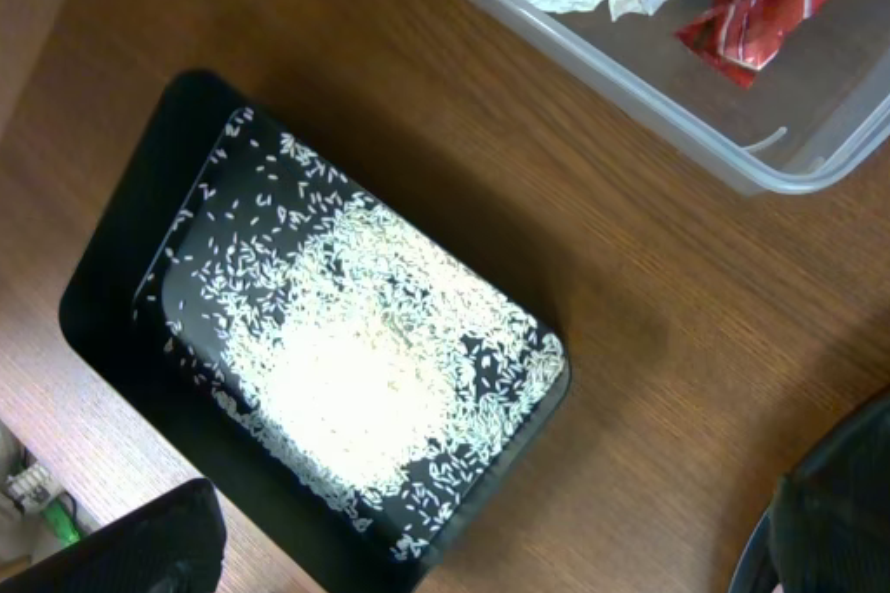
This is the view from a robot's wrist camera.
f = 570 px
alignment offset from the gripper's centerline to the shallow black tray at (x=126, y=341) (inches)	left: 9.6 / down: 4.2
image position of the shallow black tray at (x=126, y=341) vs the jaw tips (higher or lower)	higher
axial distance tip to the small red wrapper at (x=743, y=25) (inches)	7.7
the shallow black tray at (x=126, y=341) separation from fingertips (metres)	0.361
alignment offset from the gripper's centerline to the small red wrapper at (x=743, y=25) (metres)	right: 0.102 / up: 0.075
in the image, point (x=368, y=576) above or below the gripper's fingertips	below
